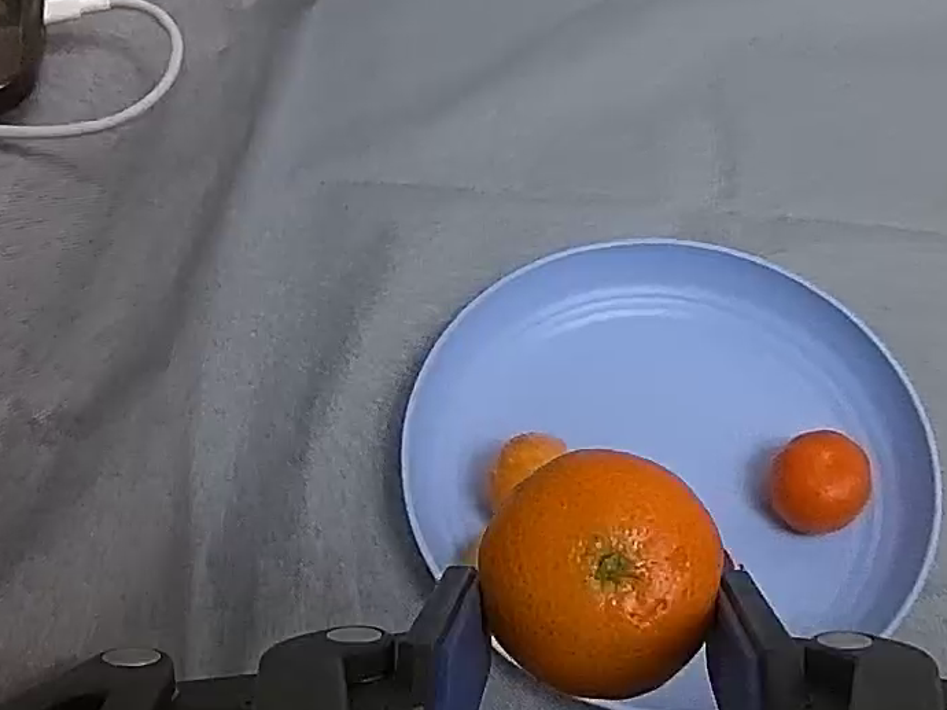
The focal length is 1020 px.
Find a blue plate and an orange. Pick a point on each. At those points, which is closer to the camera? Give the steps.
Blue plate: pixel (682, 353), depth ≈ 39.9 cm
Orange: pixel (599, 558), depth ≈ 13.2 cm
Comparison: 13.2 < 39.9
Closer: orange
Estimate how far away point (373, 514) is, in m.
0.347
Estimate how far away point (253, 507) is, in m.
0.347
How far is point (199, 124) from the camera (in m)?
0.353
